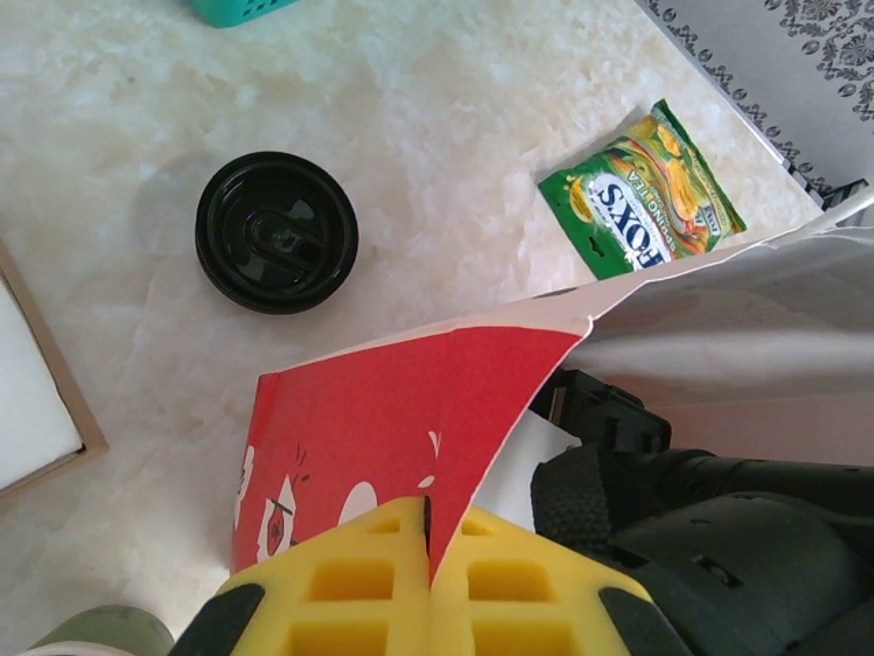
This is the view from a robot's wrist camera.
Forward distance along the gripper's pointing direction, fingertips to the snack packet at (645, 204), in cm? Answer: 35.3
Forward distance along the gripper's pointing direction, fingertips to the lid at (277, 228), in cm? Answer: 24.1
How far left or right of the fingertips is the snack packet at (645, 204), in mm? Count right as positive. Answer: 167
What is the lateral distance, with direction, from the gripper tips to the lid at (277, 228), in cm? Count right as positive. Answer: -9.1
